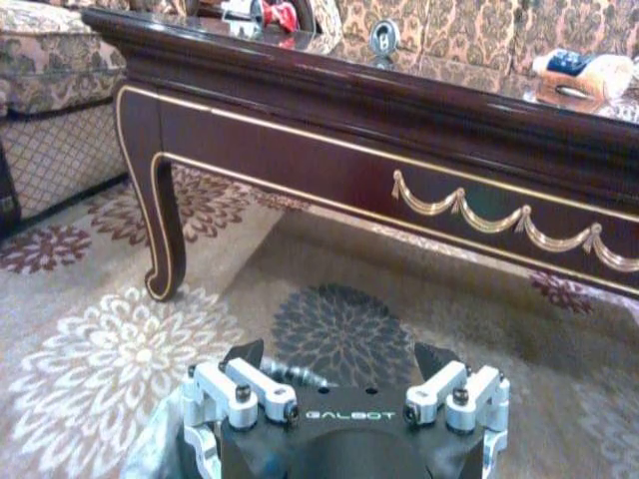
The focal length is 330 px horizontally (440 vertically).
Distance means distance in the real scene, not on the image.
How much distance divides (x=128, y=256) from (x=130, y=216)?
0.697ft

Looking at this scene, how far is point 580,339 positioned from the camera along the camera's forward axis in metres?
0.94

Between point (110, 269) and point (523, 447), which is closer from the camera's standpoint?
point (523, 447)

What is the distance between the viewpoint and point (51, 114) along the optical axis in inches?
36.34

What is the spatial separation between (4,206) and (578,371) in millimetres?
1554

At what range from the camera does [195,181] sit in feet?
4.50

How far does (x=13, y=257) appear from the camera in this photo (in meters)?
0.88

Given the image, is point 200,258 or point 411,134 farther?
point 200,258

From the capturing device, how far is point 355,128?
0.56m

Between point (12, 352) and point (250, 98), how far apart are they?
632 millimetres

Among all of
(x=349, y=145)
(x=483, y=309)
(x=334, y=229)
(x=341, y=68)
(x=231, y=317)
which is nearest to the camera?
(x=341, y=68)

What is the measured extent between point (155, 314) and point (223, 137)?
397 mm

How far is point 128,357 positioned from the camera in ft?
2.28

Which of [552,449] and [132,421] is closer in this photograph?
[132,421]

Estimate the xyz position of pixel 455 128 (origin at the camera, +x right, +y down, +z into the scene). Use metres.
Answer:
(0.205, -0.133, 0.503)

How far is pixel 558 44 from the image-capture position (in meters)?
1.79

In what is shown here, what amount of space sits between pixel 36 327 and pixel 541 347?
1264 millimetres

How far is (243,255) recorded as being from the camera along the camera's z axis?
40.70 inches

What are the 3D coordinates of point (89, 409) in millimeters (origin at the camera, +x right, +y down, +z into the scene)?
(-437, 234, 597)

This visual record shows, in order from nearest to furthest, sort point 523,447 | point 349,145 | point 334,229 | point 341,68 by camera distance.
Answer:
point 341,68 → point 349,145 → point 523,447 → point 334,229

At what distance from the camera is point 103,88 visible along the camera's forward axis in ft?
3.33

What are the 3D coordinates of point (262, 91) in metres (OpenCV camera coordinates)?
(-0.111, -0.203, 0.579)

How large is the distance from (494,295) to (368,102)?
775 millimetres
